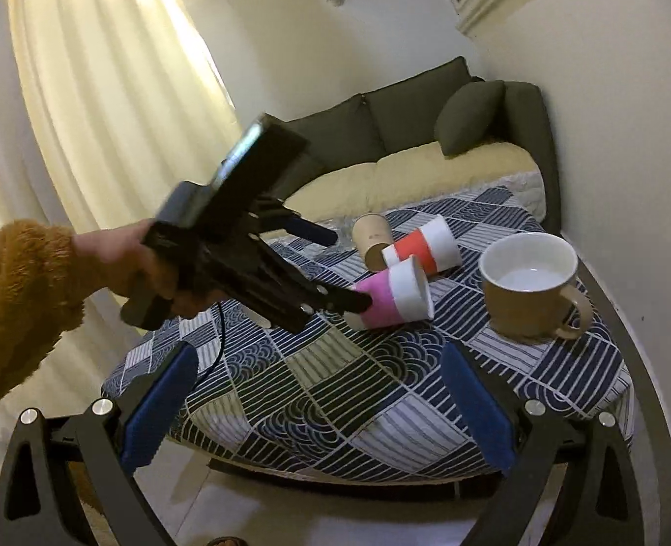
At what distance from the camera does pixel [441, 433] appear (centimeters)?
About 21.3 centimeters
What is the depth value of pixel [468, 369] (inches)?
About 3.6 inches
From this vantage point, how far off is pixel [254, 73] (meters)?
About 1.422 meters
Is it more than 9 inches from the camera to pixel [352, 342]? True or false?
True
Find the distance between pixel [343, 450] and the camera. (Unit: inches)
About 9.8 inches
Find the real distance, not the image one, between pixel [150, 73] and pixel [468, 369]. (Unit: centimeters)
About 175.7 centimeters
